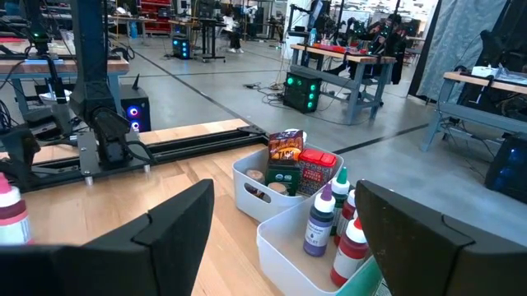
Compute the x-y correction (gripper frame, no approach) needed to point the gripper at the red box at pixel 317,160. 0.092 metres to the right / 0.146 metres down
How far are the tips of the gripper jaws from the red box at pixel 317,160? 0.403 metres
